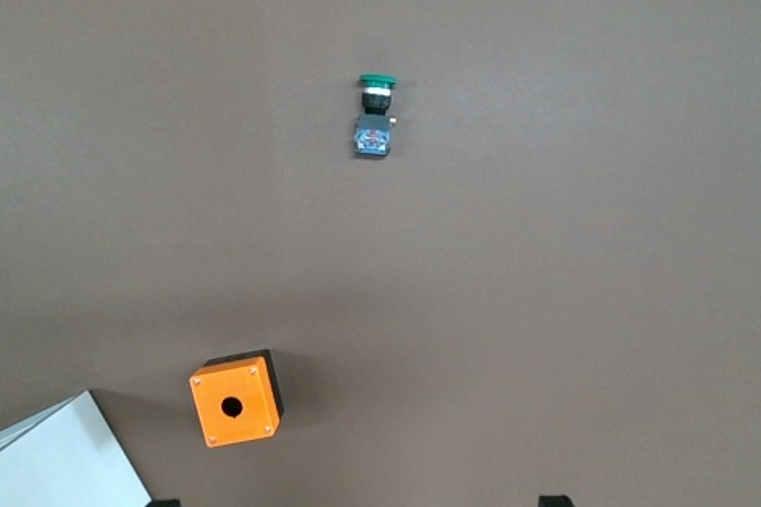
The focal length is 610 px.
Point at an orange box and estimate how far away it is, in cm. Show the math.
Position in the image: (236, 390)
Edges: (228, 356), (245, 440)
Size in pixels = sqrt((245 - 228)^2 + (440 - 356)^2) = 86 px
Physical size ≈ 9.0 cm
Depth = focal length * physical size / size in pixels = 610 * 9.0 / 86 = 63.8 cm
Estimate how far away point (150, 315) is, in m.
0.66
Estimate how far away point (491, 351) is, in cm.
67.5
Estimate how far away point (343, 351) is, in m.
0.67
